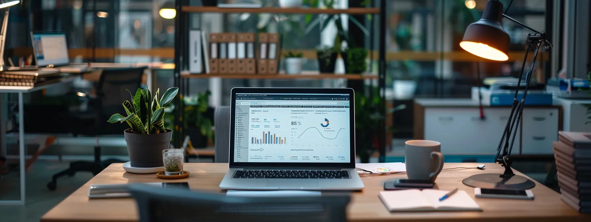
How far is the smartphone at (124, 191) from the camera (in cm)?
136.8
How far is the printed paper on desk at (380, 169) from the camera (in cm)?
175.5
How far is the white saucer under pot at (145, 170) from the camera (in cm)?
166.1
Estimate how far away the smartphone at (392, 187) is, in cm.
145.5
